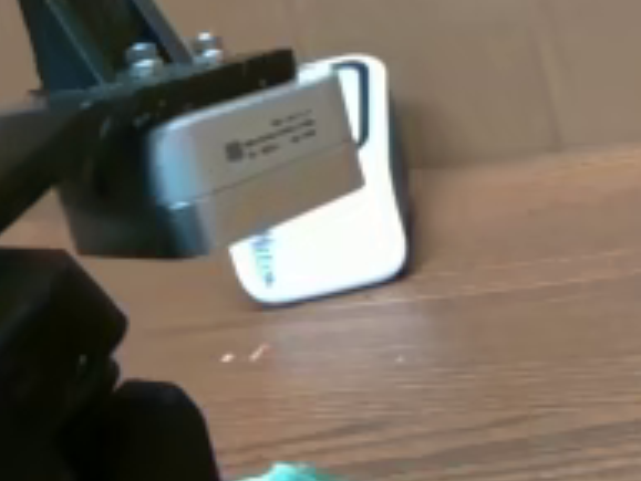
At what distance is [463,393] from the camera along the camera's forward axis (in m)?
0.447

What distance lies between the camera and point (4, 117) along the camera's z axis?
0.182 m

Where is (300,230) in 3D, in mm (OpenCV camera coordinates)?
(-7, -5, 545)

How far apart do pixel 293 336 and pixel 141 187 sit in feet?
1.201

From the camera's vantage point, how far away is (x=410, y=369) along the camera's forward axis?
477mm

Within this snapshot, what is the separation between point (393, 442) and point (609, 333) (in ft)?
0.335

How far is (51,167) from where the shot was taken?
0.170 meters

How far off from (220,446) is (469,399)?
10.9 cm

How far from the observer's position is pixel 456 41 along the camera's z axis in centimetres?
63.1

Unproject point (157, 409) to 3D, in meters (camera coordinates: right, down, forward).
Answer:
(-0.021, 0.023, 0.156)

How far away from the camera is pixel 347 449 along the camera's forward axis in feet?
1.444

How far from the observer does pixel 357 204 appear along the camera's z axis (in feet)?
1.757

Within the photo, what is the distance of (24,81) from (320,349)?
0.366 meters

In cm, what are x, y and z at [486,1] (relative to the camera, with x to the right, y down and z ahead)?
(9.7, -13.8, 61.2)

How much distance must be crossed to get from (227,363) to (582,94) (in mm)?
256

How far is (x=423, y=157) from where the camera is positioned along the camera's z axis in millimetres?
678

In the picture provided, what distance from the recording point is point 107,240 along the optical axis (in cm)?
18.4

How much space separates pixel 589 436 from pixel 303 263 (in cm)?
20.1
